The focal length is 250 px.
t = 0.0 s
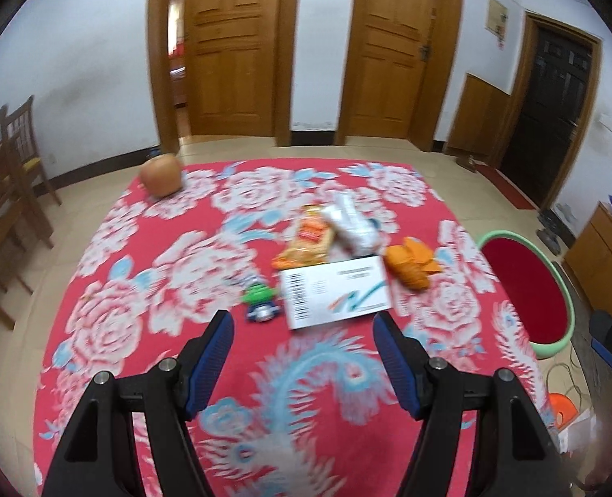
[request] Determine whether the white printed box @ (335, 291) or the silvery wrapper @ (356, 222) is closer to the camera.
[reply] white printed box
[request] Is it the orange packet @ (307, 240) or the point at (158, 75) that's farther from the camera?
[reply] point at (158, 75)
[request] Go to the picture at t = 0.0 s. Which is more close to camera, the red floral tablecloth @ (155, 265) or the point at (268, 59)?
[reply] red floral tablecloth @ (155, 265)
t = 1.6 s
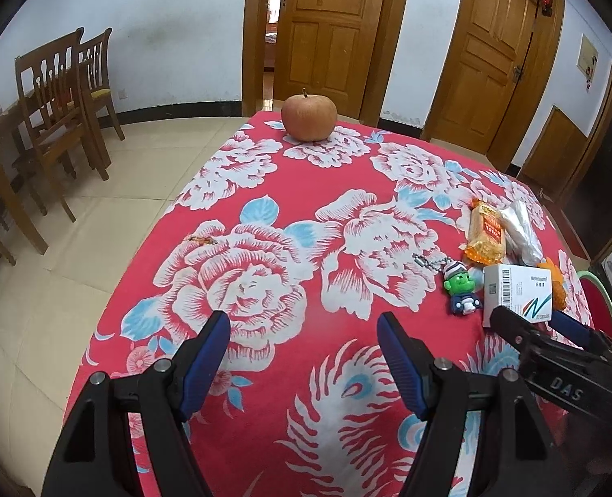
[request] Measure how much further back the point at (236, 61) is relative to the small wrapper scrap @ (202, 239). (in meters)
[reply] 1.096
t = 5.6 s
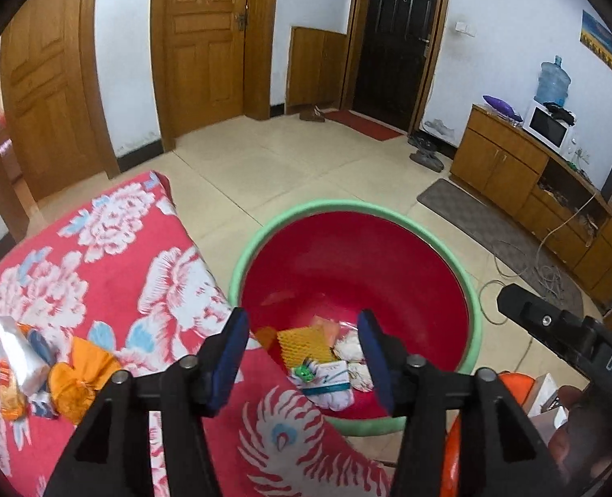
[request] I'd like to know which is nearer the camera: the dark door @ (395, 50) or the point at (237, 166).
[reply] point at (237, 166)
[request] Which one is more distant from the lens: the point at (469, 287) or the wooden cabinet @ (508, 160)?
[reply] wooden cabinet @ (508, 160)
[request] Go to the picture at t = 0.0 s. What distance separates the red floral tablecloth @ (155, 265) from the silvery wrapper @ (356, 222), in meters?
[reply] 0.224
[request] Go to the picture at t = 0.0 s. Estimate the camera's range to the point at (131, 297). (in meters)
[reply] 0.209
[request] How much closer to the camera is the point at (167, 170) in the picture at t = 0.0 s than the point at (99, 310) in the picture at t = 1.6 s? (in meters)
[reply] 0.350
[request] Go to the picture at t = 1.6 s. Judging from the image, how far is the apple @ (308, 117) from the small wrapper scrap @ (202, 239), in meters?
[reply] 0.188
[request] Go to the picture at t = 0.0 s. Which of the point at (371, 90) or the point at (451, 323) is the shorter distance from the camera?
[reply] point at (451, 323)
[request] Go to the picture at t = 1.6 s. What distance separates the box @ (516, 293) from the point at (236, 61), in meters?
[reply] 1.827
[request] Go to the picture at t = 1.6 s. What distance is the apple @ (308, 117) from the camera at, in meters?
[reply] 0.264
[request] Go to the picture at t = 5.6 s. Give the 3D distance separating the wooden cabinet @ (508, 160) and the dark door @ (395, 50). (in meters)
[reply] 1.549
